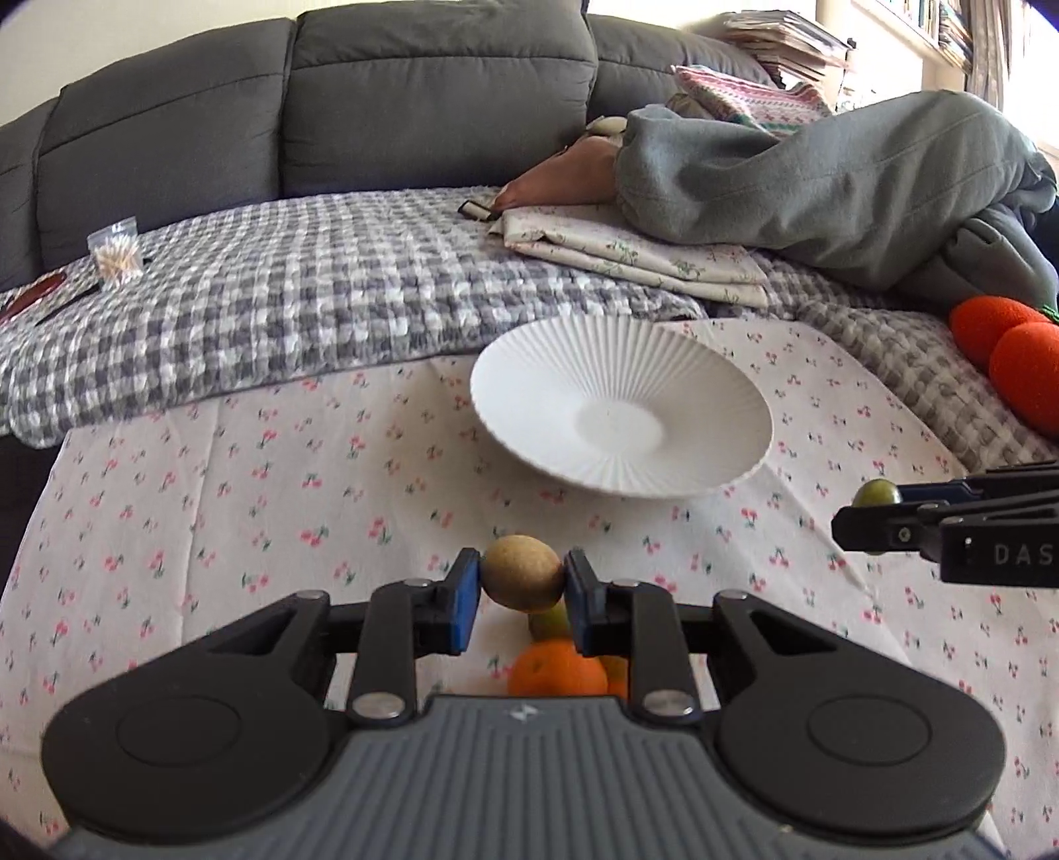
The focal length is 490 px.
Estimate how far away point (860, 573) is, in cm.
26.5
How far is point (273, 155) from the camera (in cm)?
71.8
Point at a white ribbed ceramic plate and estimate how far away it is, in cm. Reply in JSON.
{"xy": [608, 404], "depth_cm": 38.6}
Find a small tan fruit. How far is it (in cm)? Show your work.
Position in the image: (520, 571)
Edge pixels: (514, 608), (531, 537)
Size in the image = √((531 - 514)² + (608 - 537)²) = 73 px
Actual size ≈ 2.2 cm
Distance = focal length × actual size / size in the image = 490 × 2.2 / 73 = 14.8 cm
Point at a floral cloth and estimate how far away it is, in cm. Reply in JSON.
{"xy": [597, 240], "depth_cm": 48.4}
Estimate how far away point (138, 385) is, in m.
0.347
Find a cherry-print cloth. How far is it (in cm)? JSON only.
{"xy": [171, 524], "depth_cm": 27.4}
